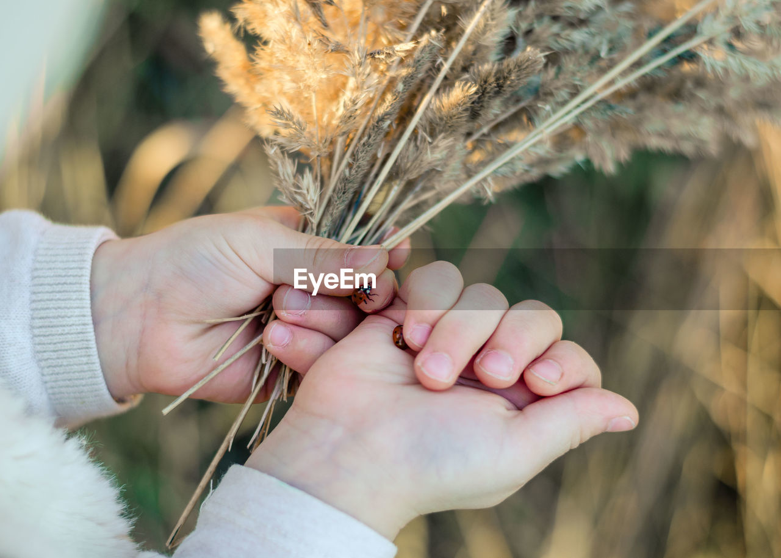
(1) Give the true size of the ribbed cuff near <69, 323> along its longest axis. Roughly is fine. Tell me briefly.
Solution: From one end to the other, the ribbed cuff near <69, 323> is roughly 6 centimeters.
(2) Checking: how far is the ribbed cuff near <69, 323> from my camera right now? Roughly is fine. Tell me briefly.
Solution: In camera coordinates, the ribbed cuff near <69, 323> has a depth of 14 centimeters.
